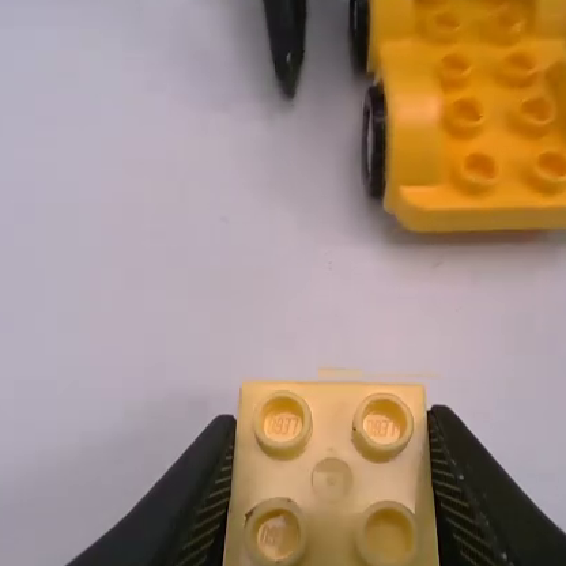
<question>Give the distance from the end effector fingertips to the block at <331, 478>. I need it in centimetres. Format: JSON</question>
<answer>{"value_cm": 1.3}</answer>
